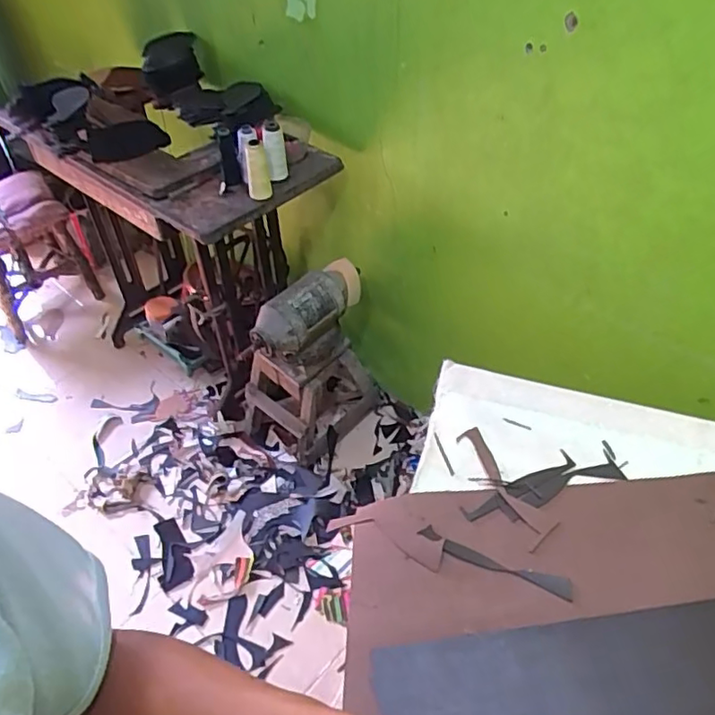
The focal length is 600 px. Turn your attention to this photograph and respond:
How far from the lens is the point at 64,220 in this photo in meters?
2.095

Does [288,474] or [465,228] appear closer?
[465,228]

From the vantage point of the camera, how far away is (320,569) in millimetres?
1436

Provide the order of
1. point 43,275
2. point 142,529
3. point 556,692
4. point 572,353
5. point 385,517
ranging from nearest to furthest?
point 556,692, point 385,517, point 572,353, point 142,529, point 43,275

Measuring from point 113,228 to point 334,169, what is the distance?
3.326ft

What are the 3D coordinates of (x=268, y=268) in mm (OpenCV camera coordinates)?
(-257, -257, 1727)

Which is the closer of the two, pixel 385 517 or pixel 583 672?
pixel 583 672

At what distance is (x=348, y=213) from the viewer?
1547 millimetres

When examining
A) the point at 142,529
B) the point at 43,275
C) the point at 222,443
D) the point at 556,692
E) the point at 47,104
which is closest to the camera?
the point at 556,692

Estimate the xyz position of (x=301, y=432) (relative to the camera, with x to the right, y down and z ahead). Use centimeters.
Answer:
(-14.4, 19.3, 154.6)

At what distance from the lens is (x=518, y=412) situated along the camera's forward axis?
79.7 cm

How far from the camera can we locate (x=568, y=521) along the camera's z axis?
27.02 inches

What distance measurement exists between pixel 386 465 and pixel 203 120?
98.9cm

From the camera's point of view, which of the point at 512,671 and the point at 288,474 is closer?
the point at 512,671

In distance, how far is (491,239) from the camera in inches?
49.24

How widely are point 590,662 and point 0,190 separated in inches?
89.43

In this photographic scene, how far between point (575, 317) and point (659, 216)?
0.831 ft

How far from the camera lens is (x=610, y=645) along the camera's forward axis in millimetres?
590

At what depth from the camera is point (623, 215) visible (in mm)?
1014

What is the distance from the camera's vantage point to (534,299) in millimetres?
1230

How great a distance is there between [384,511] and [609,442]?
301 millimetres

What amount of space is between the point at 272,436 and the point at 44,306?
1.148m

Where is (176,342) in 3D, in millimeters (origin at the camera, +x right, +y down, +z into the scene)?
(-547, -45, 1818)
